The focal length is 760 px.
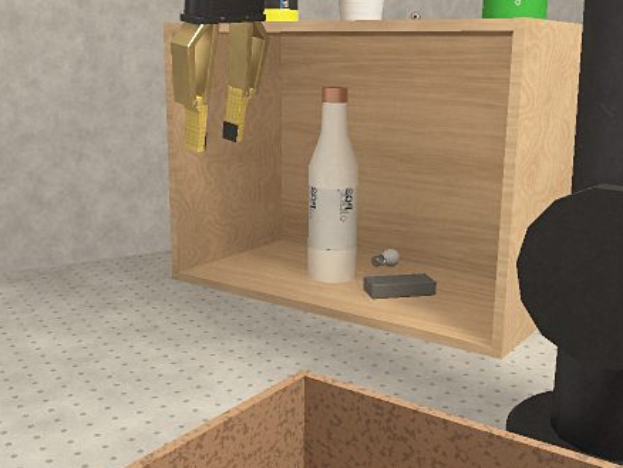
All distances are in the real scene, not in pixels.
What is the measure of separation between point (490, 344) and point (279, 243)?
443 millimetres

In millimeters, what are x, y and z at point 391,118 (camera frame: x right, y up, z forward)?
(104, 149, 982)

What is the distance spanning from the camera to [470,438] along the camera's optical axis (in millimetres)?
436

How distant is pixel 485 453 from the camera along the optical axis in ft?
1.42

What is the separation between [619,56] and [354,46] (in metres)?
0.59

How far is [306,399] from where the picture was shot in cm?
50.4

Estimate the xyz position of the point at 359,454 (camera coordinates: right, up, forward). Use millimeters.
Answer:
(31, -141, 487)

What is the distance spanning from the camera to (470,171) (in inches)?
36.73

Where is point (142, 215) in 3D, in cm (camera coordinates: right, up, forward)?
(-63.2, 6.9, 286.5)

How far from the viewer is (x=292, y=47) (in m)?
1.05

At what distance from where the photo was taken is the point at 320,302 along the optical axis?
849 millimetres

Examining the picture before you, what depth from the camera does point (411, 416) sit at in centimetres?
45.7

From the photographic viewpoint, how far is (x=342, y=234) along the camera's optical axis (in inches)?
35.74

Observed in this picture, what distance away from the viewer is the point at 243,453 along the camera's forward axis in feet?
1.51
